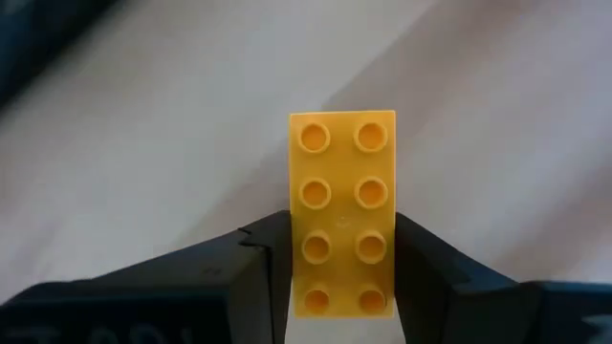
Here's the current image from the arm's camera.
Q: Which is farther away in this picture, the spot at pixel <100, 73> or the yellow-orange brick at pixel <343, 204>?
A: spot at pixel <100, 73>
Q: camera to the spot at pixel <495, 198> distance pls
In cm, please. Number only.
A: 14.6
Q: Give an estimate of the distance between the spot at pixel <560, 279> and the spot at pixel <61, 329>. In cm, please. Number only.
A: 18.7
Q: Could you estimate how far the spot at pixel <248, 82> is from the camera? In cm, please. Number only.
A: 15.1
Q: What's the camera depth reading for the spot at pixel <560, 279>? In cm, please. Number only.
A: 14.5
